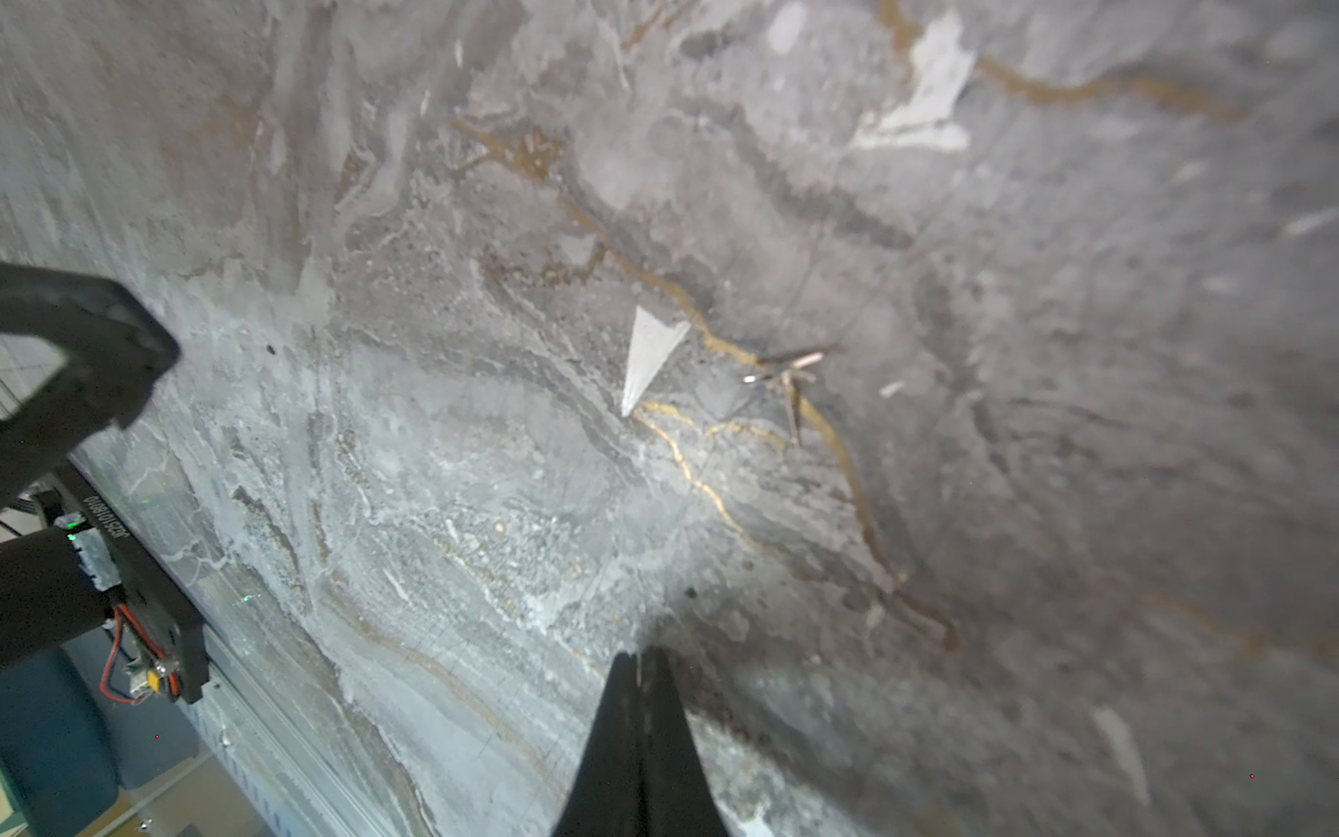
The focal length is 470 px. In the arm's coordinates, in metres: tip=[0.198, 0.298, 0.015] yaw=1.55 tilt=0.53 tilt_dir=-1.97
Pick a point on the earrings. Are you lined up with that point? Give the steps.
Earrings: pixel (787, 374)
Going straight down, the gripper lands at: (656, 663)
Offset right in the picture ≈ 0.022 m
Offset up in the picture ≈ 0.060 m
Picture right, in the arm's axes = (cos(yaw), sin(yaw)) = (cos(1.55), sin(1.55)) = (0.021, 1.000)
Picture up, in the arm's axes = (-sin(yaw), cos(yaw)) = (-1.000, 0.021)
Move = offset right × picture right + offset up × picture up = 0.022 × (0.021, 1.000) + 0.060 × (-1.000, 0.021) = (-0.060, 0.023) m
New position = tip + move = (0.198, 0.298) + (-0.060, 0.023) = (0.138, 0.321) m
Distance to move = √((-0.060)² + 0.023²) = 0.064 m
Lined up (within 0.02 m)? 0.064 ≥ 0.02, so no
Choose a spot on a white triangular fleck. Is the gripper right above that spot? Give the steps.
White triangular fleck: pixel (649, 354)
Going straight down, the gripper lands at: (656, 663)
Offset right in the picture ≈ -0.002 m
Offset up in the picture ≈ 0.061 m
Picture right, in the arm's axes = (cos(yaw), sin(yaw)) = (cos(1.55), sin(1.55)) = (0.021, 1.000)
Picture up, in the arm's axes = (-sin(yaw), cos(yaw)) = (-1.000, 0.021)
Move = offset right × picture right + offset up × picture up = -0.002 × (0.021, 1.000) + 0.061 × (-1.000, 0.021) = (-0.061, -0.001) m
New position = tip + move = (0.198, 0.298) + (-0.061, -0.001) = (0.137, 0.297) m
Distance to move = √((-0.061)² + (-0.001)²) = 0.061 m
Lined up (within 0.02 m)? 0.061 ≥ 0.02, so no
